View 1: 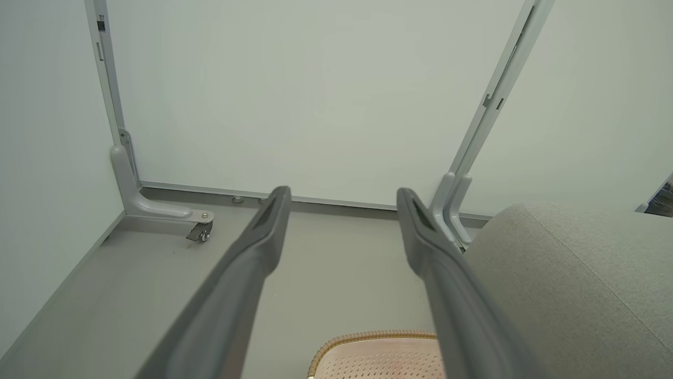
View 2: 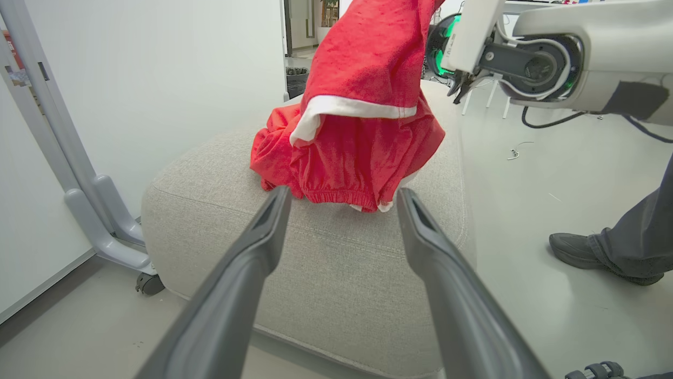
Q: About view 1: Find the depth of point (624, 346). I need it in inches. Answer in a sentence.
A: The camera is separated from point (624, 346) by 13.8 inches.
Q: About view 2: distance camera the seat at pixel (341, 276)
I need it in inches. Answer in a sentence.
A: The seat at pixel (341, 276) appears at a camera distance of 13.1 inches.
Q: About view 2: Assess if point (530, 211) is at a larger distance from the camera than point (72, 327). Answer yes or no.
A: yes
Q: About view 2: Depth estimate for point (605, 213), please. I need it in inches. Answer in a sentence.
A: Point (605, 213) is at a depth of 36.9 inches.
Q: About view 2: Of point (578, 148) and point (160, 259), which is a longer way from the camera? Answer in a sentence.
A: Of point (578, 148) and point (160, 259), the one sitting further away is point (578, 148).
